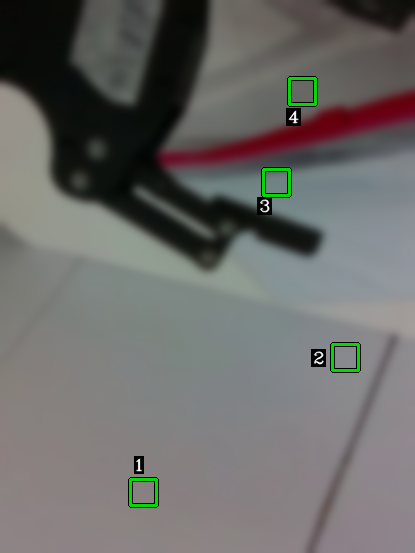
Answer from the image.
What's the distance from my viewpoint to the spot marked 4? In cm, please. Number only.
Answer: 24.9
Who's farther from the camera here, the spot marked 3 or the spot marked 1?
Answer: spot marked 1
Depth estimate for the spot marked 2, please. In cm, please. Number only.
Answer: 43.1
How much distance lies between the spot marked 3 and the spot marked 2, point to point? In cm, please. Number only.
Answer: 18.0
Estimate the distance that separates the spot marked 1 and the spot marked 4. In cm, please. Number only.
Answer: 32.7
